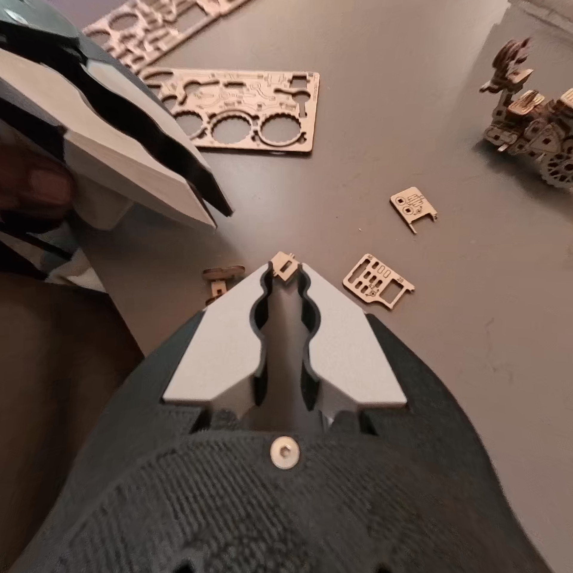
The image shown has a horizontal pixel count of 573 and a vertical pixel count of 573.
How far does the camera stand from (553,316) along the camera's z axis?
0.147 metres

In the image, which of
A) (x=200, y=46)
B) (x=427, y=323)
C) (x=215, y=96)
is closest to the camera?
(x=427, y=323)

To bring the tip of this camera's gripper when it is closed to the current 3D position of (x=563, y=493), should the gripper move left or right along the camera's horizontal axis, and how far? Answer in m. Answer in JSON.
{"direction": "right", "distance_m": 0.138}

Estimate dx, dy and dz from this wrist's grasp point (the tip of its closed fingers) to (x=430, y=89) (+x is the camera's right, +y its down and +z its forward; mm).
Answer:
(124, -156, 55)

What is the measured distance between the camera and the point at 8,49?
98mm

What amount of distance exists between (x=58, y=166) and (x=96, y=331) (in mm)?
99

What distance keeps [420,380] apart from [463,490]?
2.5 centimetres

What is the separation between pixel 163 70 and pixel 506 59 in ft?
0.890

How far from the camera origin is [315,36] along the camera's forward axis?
9.24 inches

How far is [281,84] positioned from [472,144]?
16.7 cm

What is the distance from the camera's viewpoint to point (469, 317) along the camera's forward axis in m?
0.149

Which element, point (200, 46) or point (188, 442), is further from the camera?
point (200, 46)

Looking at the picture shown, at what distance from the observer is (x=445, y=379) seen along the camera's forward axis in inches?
5.48

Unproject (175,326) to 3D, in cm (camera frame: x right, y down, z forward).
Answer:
(-7.2, 2.6, 15.6)

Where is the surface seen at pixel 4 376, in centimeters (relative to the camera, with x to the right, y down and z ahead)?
(-14.7, 4.7, 12.5)

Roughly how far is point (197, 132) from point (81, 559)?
23.9 centimetres

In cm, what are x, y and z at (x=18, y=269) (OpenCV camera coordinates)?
(-35.6, -2.2, 32.0)

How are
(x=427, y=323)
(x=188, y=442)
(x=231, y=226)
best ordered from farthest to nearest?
(x=231, y=226) → (x=427, y=323) → (x=188, y=442)

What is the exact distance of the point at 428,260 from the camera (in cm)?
16.2

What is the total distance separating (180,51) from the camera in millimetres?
236

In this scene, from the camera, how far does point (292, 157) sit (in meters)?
0.193

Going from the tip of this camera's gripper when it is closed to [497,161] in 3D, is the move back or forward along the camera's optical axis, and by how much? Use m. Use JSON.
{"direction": "forward", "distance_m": 0.030}

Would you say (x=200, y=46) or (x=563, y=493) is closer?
(x=563, y=493)

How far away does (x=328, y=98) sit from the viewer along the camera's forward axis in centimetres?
21.0

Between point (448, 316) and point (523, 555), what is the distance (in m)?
0.128

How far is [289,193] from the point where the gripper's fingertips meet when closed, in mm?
64

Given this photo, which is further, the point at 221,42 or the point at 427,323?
the point at 221,42
